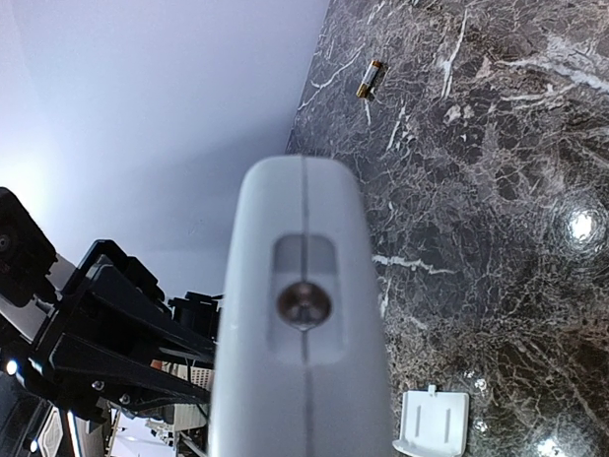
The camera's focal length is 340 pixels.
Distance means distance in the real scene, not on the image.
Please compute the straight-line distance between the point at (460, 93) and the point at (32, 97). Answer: ~806 mm
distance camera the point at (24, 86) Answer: ~521 mm
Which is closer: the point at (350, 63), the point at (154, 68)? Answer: the point at (350, 63)
